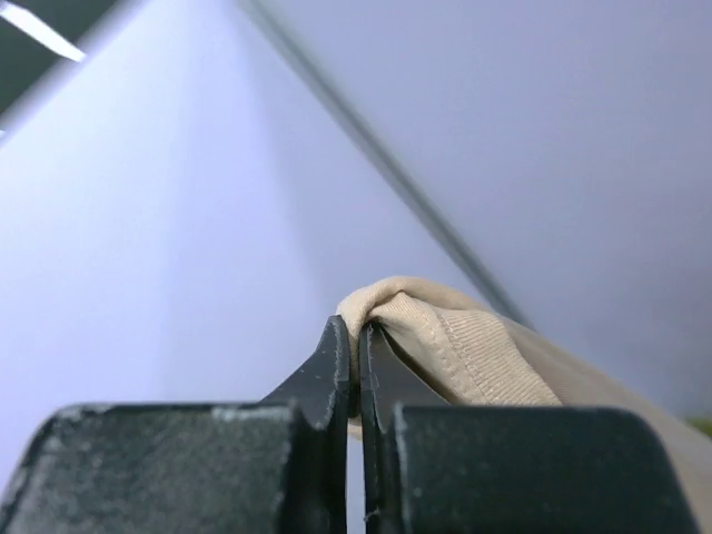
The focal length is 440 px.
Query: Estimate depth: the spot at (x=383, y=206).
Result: It's 0.717 m away.
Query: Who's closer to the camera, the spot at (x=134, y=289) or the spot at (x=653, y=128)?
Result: It's the spot at (x=653, y=128).
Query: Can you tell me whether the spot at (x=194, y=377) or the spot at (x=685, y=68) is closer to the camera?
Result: The spot at (x=685, y=68) is nearer.
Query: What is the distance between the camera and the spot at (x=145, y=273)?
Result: It's about 0.629 m away.
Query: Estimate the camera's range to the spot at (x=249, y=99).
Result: It's 0.620 m away.
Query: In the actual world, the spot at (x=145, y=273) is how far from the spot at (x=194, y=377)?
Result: Somewhere around 0.181 m.
